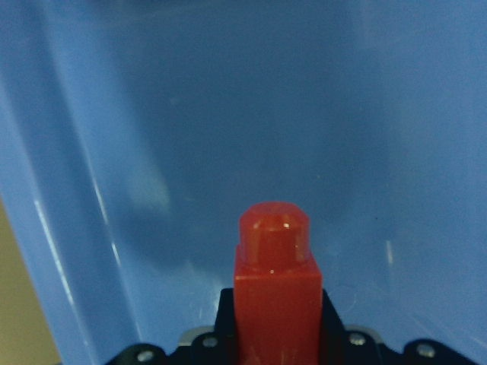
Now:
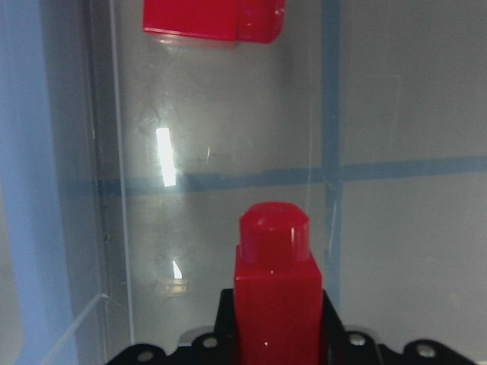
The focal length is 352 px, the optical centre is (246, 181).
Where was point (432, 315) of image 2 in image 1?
out of view
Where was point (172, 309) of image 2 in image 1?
out of view
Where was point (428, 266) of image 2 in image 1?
out of view
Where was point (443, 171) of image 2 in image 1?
out of view
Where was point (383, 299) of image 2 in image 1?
out of view
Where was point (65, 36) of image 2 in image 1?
out of view
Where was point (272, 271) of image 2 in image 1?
moved
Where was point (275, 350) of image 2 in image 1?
moved
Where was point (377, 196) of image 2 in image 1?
out of view
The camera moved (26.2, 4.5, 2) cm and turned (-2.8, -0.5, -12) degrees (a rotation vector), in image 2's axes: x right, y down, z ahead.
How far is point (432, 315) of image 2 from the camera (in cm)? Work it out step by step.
Same point in image 1: out of view, so can't triangulate
Depth ≈ 22.4 cm
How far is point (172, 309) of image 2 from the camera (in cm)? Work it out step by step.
Same point in image 1: out of view, so can't triangulate
Depth ≈ 21.0 cm
